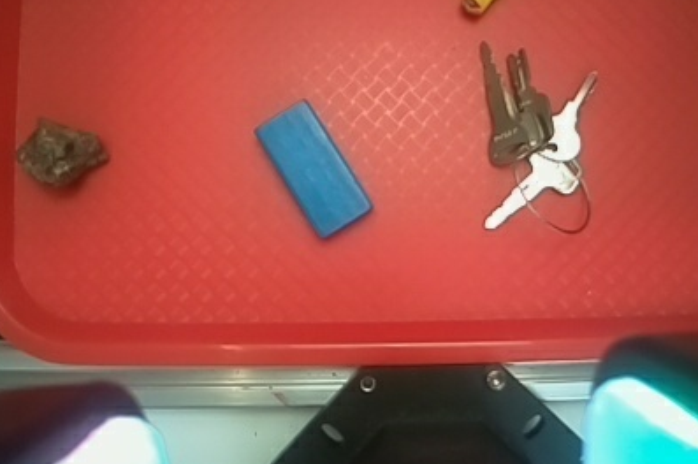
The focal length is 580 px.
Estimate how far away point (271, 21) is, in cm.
29.0
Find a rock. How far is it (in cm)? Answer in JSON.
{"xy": [64, 153], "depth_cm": 26.1}
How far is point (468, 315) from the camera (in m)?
0.28
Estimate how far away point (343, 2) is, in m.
0.29
